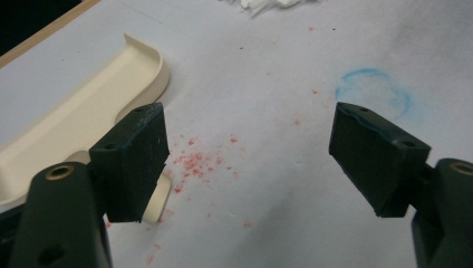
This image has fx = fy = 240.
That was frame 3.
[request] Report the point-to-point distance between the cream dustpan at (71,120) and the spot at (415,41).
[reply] 29.9 centimeters
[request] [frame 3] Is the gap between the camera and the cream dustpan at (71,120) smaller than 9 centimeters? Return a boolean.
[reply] False
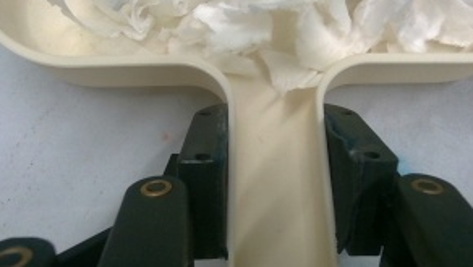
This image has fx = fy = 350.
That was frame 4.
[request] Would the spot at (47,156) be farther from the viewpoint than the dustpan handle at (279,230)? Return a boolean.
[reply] True
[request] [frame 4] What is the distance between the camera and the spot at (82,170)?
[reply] 11.9 centimeters
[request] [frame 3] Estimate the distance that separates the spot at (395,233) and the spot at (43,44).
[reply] 43.6 centimeters
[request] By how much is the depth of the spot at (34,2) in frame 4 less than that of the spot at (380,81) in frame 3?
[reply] 5.2 centimeters
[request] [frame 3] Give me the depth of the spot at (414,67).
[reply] 16.8 centimeters
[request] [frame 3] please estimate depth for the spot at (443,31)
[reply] 17.7 centimeters
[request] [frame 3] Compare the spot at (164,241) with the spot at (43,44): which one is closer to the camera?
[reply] The spot at (164,241)
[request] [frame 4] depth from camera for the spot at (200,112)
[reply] 9.6 centimeters
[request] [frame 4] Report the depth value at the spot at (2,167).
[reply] 12.1 centimeters
